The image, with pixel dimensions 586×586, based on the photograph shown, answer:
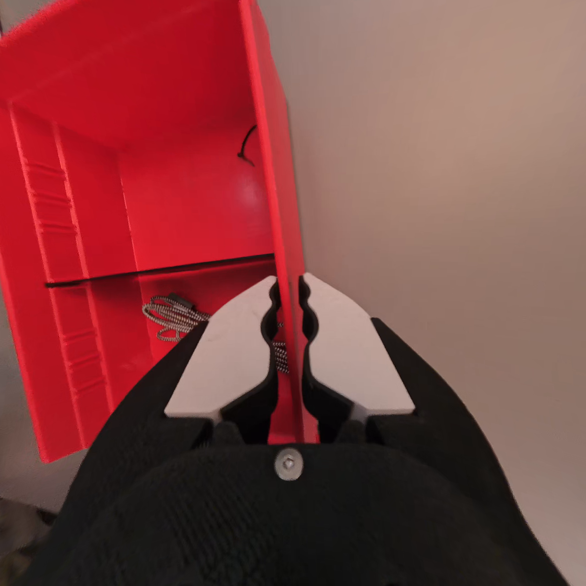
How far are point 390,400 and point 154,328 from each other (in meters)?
0.264

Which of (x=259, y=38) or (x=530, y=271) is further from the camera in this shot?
(x=530, y=271)

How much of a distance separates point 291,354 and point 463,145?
19.2 centimetres

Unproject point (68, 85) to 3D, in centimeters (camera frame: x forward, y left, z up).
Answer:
(17.3, 15.8, 14.6)

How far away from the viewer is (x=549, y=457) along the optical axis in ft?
0.614

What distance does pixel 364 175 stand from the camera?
19.7cm

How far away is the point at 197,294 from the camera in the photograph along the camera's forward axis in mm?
246

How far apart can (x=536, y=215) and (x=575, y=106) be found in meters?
0.068

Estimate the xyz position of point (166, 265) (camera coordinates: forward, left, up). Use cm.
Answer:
(25.2, 13.0, 2.8)

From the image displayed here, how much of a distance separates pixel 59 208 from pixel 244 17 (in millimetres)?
206

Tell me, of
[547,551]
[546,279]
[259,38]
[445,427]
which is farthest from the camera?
[547,551]

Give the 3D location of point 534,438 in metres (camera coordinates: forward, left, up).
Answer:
(0.188, -0.185, -0.111)

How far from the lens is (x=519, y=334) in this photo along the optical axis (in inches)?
7.18

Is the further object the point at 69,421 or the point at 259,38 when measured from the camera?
the point at 69,421

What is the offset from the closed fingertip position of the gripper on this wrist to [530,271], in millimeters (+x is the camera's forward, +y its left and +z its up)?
(31, -171, 8)

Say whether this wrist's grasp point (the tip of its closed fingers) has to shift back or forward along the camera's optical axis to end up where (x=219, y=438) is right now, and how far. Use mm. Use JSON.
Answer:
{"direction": "back", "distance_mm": 87}

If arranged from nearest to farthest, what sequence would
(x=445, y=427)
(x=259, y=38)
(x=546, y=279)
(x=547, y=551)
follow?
(x=445, y=427) → (x=259, y=38) → (x=546, y=279) → (x=547, y=551)

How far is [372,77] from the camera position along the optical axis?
7.34 inches

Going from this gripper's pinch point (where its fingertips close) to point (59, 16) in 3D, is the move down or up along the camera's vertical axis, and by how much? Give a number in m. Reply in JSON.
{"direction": "up", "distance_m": 0.144}

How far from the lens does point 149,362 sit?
0.264 m

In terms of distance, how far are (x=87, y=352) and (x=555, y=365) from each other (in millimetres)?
371

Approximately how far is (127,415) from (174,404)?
0.037 feet

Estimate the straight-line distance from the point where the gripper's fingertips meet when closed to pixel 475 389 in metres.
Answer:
0.176

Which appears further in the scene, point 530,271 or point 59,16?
point 530,271

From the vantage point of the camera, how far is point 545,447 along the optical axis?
0.187m

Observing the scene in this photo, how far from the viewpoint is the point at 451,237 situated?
0.186 meters

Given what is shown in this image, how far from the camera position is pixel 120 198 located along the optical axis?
0.823 feet
